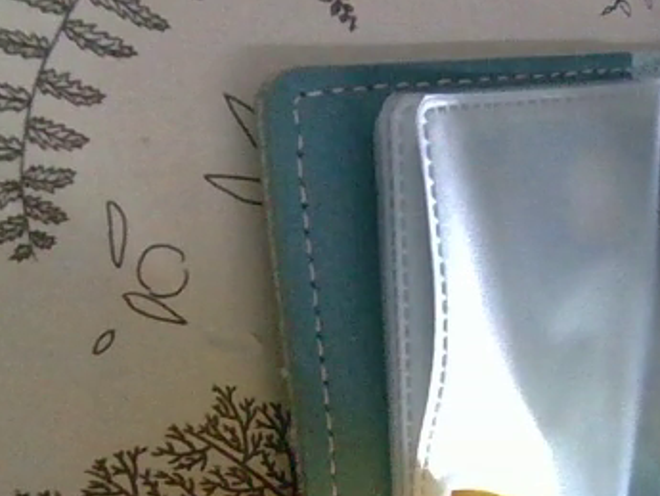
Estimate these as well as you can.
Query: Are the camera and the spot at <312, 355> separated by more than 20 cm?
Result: no
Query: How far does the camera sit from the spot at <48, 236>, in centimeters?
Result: 7.8 cm
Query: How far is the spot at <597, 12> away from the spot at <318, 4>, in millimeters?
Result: 45 mm
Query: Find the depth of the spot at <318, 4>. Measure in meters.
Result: 0.089 m
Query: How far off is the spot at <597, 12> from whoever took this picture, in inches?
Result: 4.2 in
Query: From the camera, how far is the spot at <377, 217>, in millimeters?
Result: 88 mm
